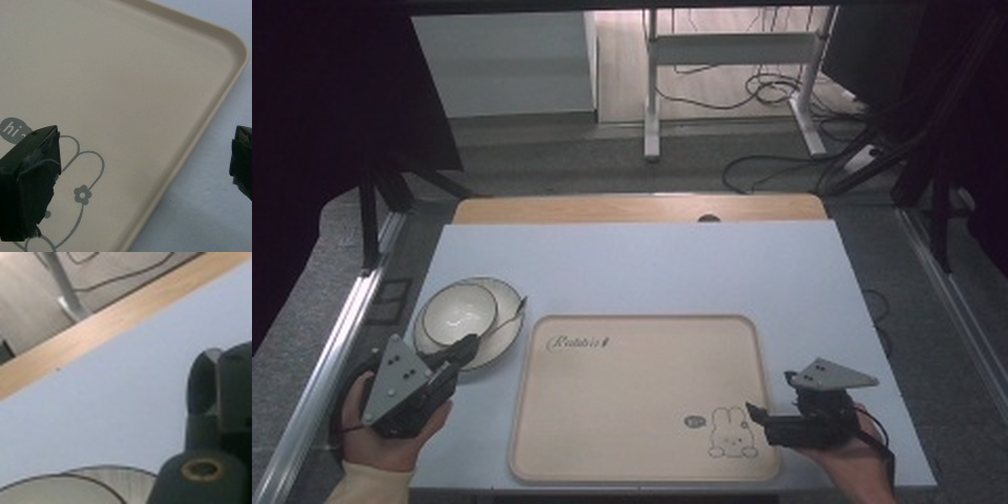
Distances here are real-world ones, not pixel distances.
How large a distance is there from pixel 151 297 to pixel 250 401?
52.4 centimetres

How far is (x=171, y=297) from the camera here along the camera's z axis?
23.57 inches

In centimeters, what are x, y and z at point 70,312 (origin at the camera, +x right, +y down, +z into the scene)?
(-19.8, -24.7, 214.2)

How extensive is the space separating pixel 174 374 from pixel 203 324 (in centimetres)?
7.0

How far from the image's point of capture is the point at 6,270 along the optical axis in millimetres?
2762

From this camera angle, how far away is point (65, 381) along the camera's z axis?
0.499 metres

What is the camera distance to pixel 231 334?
0.464 m

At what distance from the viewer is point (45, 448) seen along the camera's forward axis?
433 mm

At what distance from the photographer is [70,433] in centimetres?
43.7

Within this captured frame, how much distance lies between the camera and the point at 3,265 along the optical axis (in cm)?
283.7

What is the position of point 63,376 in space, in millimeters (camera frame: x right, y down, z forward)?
(-54, -1, 508)

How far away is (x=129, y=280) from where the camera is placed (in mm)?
2269

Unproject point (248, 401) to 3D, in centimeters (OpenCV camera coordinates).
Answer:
(2.2, 0.4, 9.5)

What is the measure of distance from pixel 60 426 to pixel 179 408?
10.0cm

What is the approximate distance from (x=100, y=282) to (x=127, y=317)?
5.868ft

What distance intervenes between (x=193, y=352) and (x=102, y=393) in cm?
8.5

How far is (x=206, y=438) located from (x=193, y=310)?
436mm

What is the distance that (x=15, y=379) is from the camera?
22.66 inches
